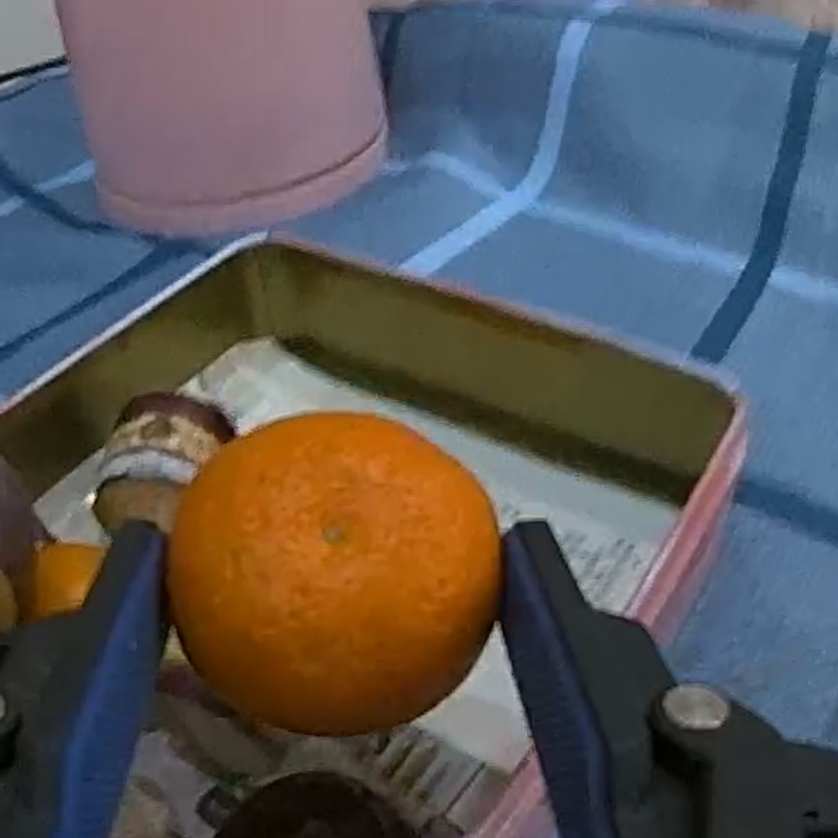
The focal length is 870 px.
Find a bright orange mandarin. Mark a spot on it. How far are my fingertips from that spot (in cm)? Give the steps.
Where the fingertips would meet: at (333, 565), depth ≈ 12.9 cm
Bright orange mandarin: at (334, 560), depth ≈ 10.1 cm
Ahead = object depth − fingertip depth = 10.1 − 12.9 = -2.8 cm
Right of the fingertips ≈ 0.0 cm
Down from the fingertips ≈ -0.9 cm
Total distance = √(ahead² + right² + down²) = √((-2.8)² + 0.0² + (-0.9)²) = 2.9 cm
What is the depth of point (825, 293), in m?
0.263
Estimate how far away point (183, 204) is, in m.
0.352
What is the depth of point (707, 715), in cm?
7.4
